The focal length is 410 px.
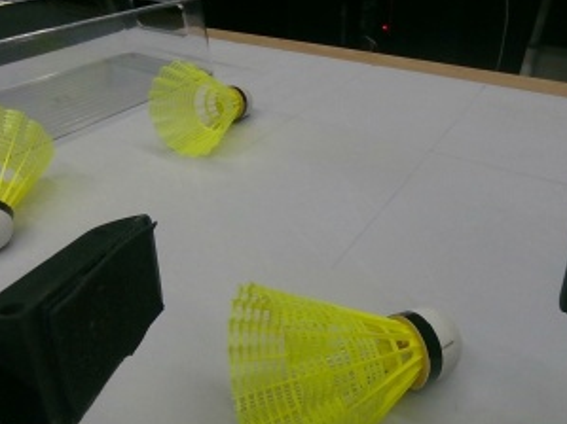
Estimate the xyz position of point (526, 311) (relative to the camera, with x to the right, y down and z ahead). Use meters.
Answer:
(0.108, 0.044, 0.172)

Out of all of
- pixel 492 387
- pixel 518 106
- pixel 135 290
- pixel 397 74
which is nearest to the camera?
pixel 135 290

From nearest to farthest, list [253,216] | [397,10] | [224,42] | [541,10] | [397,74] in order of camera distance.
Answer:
[253,216], [397,74], [224,42], [541,10], [397,10]

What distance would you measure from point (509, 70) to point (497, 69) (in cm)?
4.1

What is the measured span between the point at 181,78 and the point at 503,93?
10.84 inches

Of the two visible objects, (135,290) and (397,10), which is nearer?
(135,290)

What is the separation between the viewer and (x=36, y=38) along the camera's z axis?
0.963 feet

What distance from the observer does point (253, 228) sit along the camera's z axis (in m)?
0.234

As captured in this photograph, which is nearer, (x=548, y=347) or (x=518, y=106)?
(x=548, y=347)

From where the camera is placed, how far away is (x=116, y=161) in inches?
11.97

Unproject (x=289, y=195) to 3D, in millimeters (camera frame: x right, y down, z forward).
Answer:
(4, -10, 255)

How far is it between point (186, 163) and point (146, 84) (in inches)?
4.78

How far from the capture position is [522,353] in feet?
0.516

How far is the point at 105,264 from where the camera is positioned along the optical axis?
70 millimetres

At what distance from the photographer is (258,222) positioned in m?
0.238

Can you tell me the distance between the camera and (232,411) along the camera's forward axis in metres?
0.153

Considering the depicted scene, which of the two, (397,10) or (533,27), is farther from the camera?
(397,10)

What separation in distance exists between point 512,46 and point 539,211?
1.378 meters

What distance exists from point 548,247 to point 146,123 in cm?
30.4

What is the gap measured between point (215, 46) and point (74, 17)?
14.7 centimetres

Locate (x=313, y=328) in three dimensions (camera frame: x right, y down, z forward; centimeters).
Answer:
(0.9, 3.2, 11.3)

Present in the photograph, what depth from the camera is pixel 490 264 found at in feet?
0.644

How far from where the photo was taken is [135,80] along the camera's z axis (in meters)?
0.363
